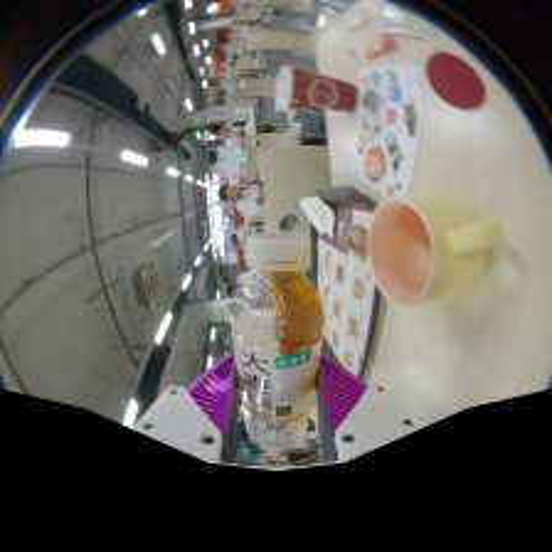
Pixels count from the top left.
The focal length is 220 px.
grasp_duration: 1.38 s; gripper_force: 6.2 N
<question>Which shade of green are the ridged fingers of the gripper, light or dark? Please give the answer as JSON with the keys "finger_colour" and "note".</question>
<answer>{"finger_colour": "purple", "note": "The ridged fingers are not green."}</answer>
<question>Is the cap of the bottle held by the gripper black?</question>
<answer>No, it is white.</answer>
<question>Could you estimate how far the peach-coloured mug located at (415, 247) is from the camera (centimetres)?</question>
<answer>18 centimeters</answer>
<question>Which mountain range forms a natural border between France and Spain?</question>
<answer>The Pyrenees</answer>
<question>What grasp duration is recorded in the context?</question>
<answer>1.38 s</answer>
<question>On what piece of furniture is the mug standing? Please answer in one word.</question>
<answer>Table</answer>
